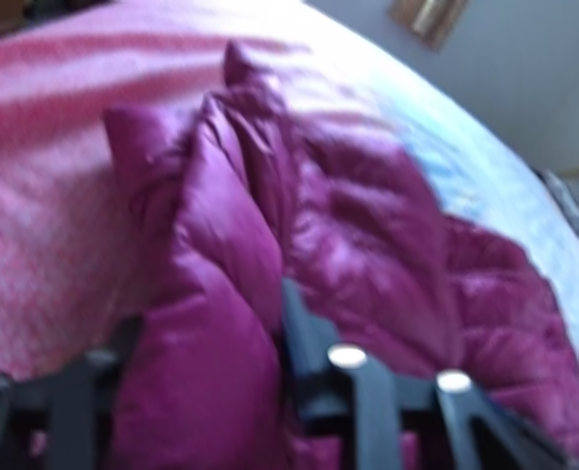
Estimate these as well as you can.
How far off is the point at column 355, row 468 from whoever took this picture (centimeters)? 5.7
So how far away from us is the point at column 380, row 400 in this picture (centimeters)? 7.1
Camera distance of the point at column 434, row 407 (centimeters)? 7.5
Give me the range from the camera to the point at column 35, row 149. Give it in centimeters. 14.5
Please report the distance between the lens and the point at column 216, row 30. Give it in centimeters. 37.4
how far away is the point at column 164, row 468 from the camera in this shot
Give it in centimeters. 6.1
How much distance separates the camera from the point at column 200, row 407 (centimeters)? 7.2
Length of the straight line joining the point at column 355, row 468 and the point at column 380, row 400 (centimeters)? 1.8
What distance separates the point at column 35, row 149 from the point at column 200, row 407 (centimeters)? 15.2
